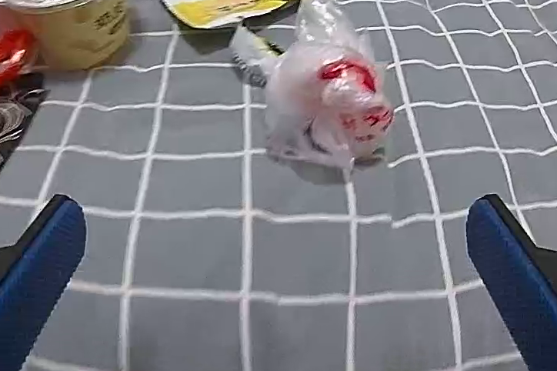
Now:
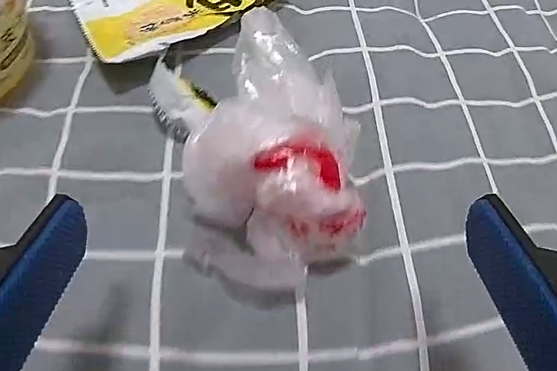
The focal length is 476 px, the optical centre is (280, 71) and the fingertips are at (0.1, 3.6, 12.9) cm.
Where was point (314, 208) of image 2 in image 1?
[359, 105]
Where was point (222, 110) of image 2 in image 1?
[292, 49]
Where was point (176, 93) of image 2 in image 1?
[253, 48]
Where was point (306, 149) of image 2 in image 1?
[354, 66]
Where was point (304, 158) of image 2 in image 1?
[353, 71]
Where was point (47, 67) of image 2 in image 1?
[139, 39]
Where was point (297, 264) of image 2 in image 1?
[346, 153]
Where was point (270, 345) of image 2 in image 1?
[329, 208]
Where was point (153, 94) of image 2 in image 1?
[234, 51]
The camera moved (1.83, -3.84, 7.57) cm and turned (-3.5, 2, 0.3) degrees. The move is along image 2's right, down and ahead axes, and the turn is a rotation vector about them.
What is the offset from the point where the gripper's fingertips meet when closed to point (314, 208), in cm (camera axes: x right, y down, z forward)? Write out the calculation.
Same point in image 1: (359, 105)
Lens distortion: small
Without the rotation = (359, 105) rotated by (3.5, -2, -0.3) degrees = (342, 75)
Parallax in y = 75 - 208 = -133 px
Pixels from centre = 75 - 71 = 4 px
Depth = (focal length · move down - pixels from centre · move ahead) / parallax = (476 · (-3.84) - 4 · 7.57) / (-133) = (-1827.84 - 30.28) / (-133) = -1858.12 / (-133) = 14.0 cm
Right of the camera ≈ 1.0 cm
Down from the camera ≈ 4.2 cm
From the fingertips = (right, down, depth) - fingertips = (1.0, 4.2, 14.0) - (0.1, 3.6, 12.9) = (0.9, 0.6, 1.1) cm
Would the fingertips close on that exact spot? maybe
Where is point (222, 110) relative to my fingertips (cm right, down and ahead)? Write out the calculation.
Same point in image 1: (292, 49)
Lens distortion: small
Without the rotation = (292, 49) rotated by (3.5, -2, -0.3) degrees = (275, 20)
Parallax in y = 20 - 110 = -90 px
Pixels from centre = 20 - 71 = -51 px
Depth = (focal length · move down - pixels from centre · move ahead) / parallax = (476 · (-3.84) - (-51) · 7.57) / (-90) = (-1827.84 - (-386.07)) / (-90) = -1441.77 / (-90) = 16.0 cm
Right of the camera = (x - centre x) · depth / focal length = (222 - 280) · 16.0 / 476 = -1.9 cm
Down from the camera = (y - centre y) · depth / focal length = (110 - 71) · 16.0 / 476 = 1.3 cm
From the fingertips = (right, down, depth) - fingertips = (-1.9, 1.3, 16.0) - (0.1, 3.6, 12.9) = (-2.0, -2.3, 3.1) cm
Would the fingertips close on that exact spot? no
